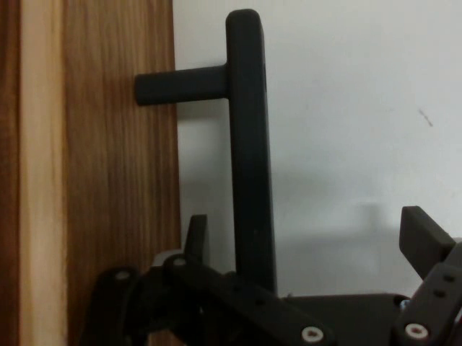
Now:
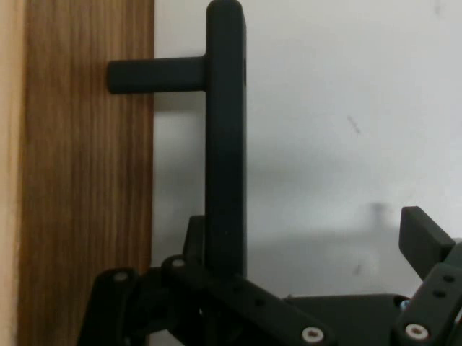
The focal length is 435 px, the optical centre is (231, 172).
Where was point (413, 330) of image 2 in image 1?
on the gripper
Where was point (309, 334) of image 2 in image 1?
on the gripper
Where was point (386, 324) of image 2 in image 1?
on the gripper
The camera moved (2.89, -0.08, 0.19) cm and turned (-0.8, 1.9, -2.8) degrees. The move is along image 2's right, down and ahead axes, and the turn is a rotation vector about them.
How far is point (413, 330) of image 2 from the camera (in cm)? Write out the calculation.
Same point in image 1: it moves with the camera, so can't triangulate
Depth ~ 9.4 cm
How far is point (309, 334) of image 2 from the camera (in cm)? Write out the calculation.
Same point in image 1: it moves with the camera, so can't triangulate
Depth ~ 9.6 cm
